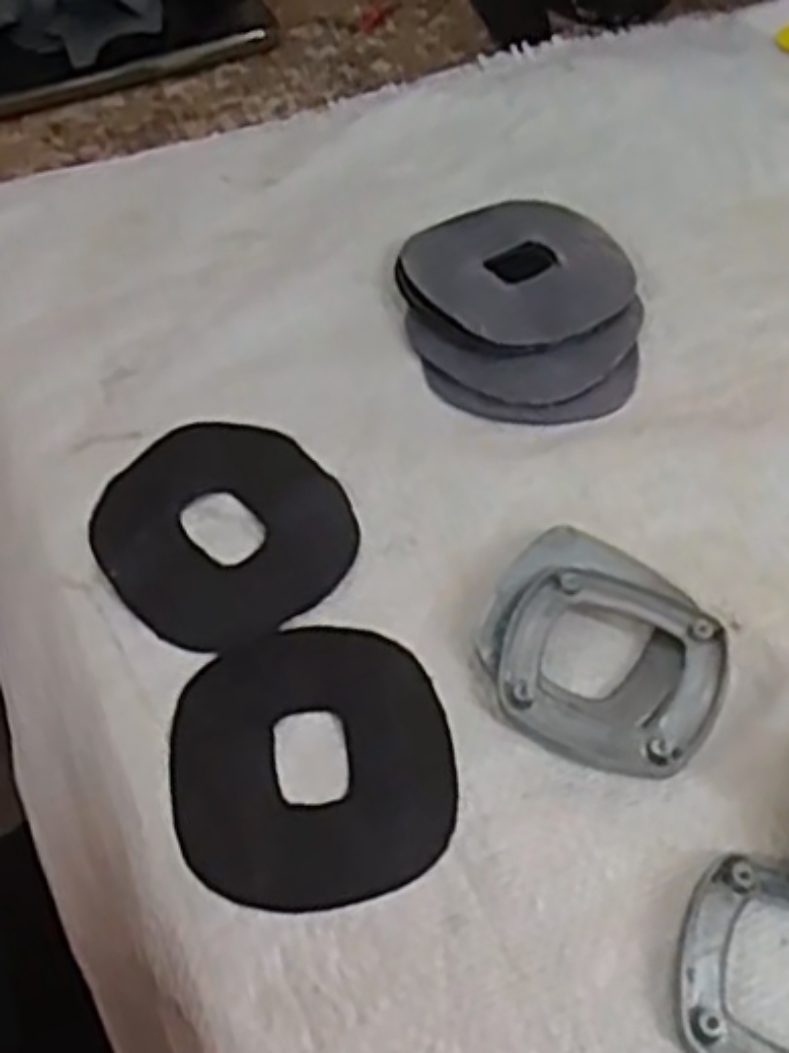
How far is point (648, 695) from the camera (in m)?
0.340
